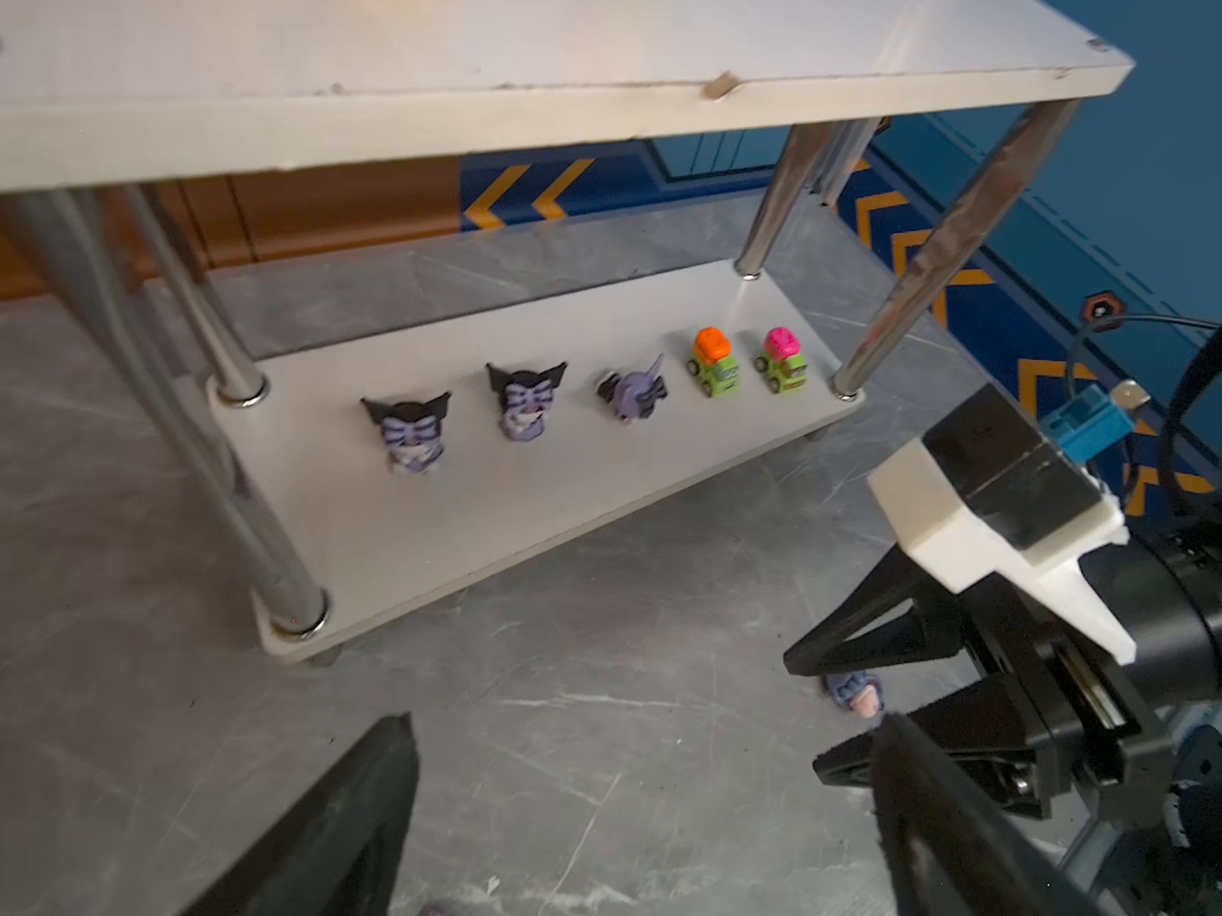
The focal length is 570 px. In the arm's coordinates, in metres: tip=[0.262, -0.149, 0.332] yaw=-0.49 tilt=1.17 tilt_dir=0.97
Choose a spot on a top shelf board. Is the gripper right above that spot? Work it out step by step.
Top shelf board: at (208, 48)
Where the gripper would land: (512, 871)
Offset right in the image ≈ -0.108 m
Offset up in the image ≈ 0.117 m
Image right, in the arm's axes = (cos(yaw), sin(yaw)) = (cos(-0.49), sin(-0.49)) = (0.882, -0.471)
Image up, in the arm's axes = (-sin(yaw), cos(yaw)) = (0.471, 0.882)
Move = offset right × image right + offset up × image up = -0.108 × (0.882, -0.471) + 0.117 × (0.471, 0.882) = (-0.040, 0.154) m
New position = tip + move = (0.262, -0.149) + (-0.040, 0.154) = (0.222, 0.005) m
Length of the move = √((-0.040)² + 0.154²) = 0.159 m
Lined up (within 0.02 m)? 0.159 ≥ 0.02, so no
